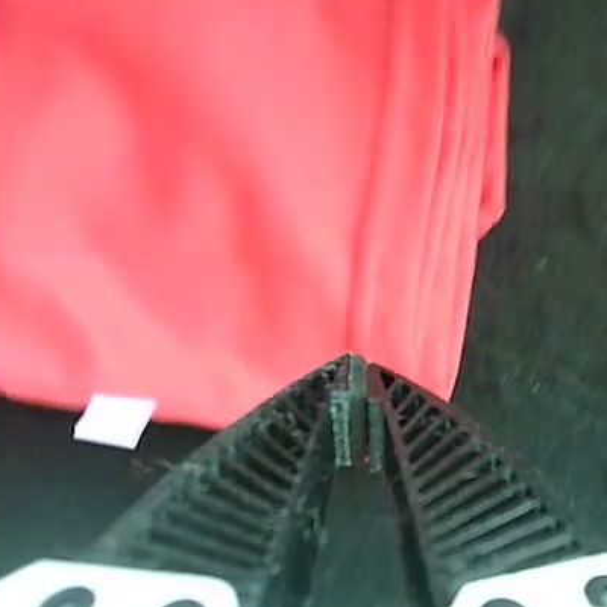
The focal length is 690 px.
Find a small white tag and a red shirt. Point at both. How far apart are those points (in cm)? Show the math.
Small white tag: at (114, 418), depth ≈ 21.3 cm
Red shirt: at (166, 157), depth ≈ 21.5 cm
Offset across the image ≈ 8.2 cm
Depth offset = 21.5 - 21.3 = 0.2 cm
Straight-line distance = sqrt(offset across the image^2 + depth offset^2) = sqrt(8.2^2 + 0.2^2) = 8.2 cm
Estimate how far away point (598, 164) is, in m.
0.208
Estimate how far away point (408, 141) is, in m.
0.208
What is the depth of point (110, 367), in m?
0.212
